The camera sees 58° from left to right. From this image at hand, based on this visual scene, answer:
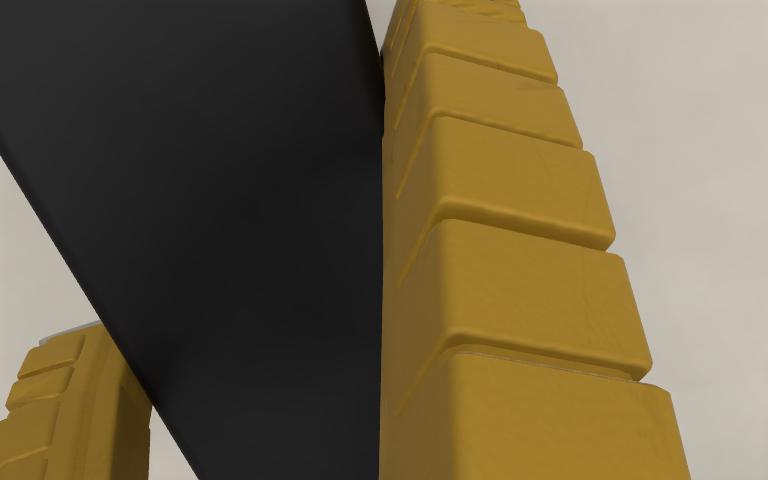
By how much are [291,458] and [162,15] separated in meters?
0.091

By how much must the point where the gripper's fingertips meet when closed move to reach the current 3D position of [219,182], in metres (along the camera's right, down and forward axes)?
(-0.020, -0.020, -0.031)

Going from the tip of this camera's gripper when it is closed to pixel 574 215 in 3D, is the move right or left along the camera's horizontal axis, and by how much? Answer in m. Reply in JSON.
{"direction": "right", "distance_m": 0.023}

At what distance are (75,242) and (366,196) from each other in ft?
0.156

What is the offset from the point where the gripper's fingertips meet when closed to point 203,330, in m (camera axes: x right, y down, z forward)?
(-0.026, 0.006, -0.016)

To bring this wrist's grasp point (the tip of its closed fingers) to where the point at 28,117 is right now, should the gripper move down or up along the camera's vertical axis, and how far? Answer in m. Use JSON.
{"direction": "up", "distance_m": 0.028}

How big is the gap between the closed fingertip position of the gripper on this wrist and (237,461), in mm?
42

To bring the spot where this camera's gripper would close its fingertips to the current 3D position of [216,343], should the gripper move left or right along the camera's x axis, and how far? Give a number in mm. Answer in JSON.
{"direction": "left", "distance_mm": 24}

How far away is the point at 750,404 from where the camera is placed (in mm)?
268

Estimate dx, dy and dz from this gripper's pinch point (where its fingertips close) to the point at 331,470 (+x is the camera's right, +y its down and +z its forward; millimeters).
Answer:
(-5, 38, 7)

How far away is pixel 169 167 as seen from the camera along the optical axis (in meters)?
0.108

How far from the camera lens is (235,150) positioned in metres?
0.107

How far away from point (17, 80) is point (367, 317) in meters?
0.067

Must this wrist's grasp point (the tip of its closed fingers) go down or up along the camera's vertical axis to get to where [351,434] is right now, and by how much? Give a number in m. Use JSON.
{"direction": "down", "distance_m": 0.029}

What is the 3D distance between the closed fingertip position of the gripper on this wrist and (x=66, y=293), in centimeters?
12.3

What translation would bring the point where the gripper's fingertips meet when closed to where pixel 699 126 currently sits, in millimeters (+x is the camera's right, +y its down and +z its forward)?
(98, -43, 62)

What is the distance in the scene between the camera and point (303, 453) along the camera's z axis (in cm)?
14.4

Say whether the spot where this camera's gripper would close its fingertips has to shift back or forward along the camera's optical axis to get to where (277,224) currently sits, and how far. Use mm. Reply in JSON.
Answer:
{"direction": "back", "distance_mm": 26}

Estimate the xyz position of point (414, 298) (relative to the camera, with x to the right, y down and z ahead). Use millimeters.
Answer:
(3, 5, 60)

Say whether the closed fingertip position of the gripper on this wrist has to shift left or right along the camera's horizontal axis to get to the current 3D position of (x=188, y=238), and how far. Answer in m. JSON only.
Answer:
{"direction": "left", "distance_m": 0.026}
